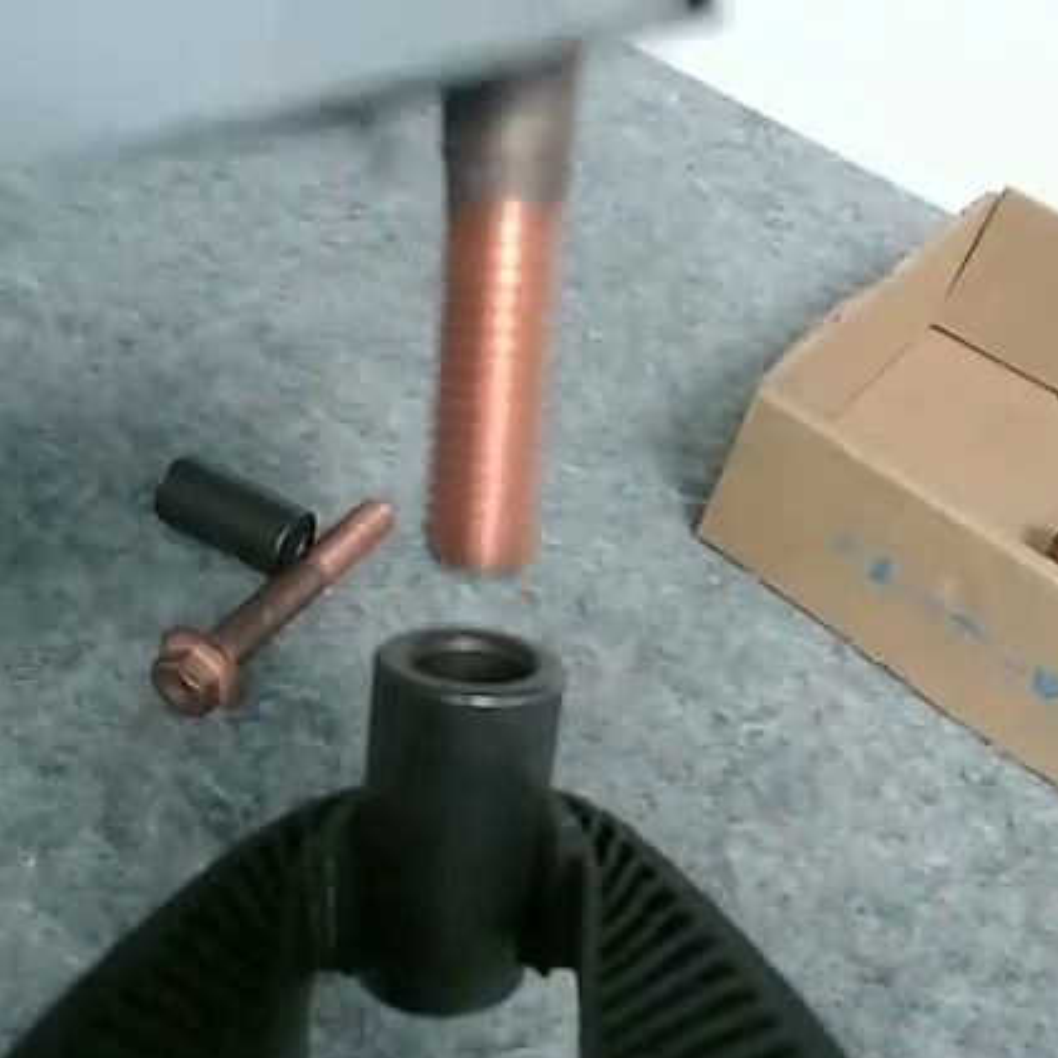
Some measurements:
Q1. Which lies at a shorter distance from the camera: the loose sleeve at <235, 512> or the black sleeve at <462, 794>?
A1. black sleeve

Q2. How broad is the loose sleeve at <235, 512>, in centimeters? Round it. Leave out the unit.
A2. 2

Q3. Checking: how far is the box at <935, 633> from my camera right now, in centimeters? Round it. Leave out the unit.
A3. 27

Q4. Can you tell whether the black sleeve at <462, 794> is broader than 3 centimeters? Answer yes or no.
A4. No.

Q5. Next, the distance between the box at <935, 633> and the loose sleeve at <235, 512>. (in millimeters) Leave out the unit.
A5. 166

